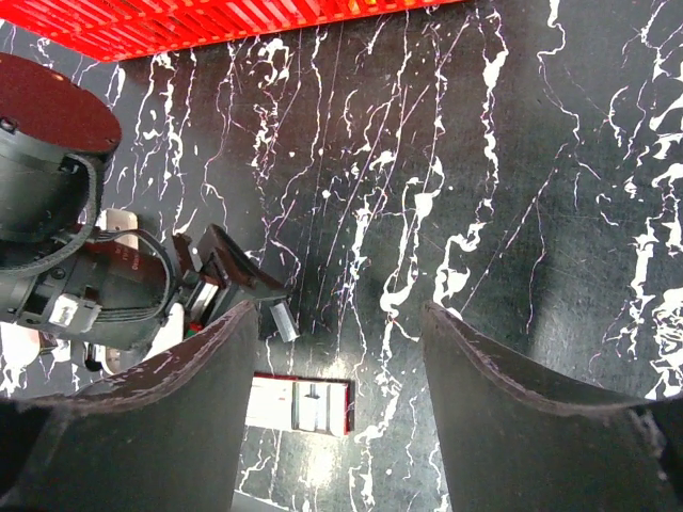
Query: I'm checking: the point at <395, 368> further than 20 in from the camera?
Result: No
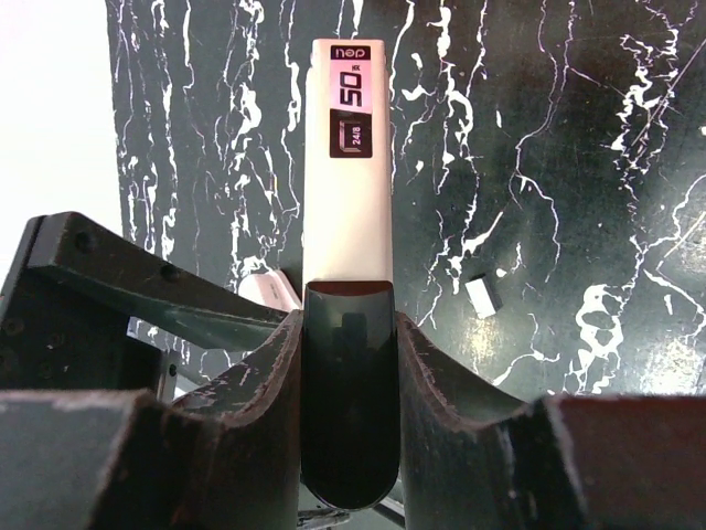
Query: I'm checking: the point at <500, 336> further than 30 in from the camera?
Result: No
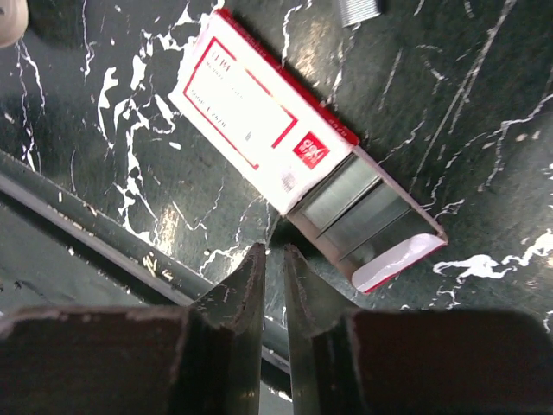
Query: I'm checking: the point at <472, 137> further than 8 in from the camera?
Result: No
